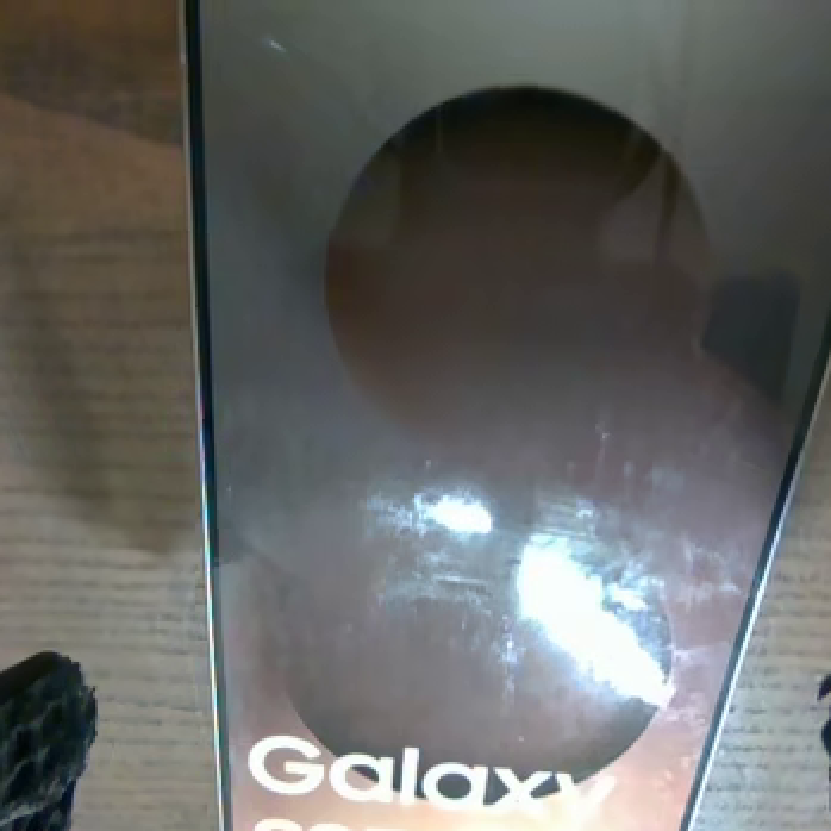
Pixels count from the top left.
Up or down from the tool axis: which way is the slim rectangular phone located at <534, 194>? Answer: Shift up.
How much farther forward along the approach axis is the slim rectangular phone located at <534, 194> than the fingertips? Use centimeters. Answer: Roughly 1.7 cm ahead of the tips.
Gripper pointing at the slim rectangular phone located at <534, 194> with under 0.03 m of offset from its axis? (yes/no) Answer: No
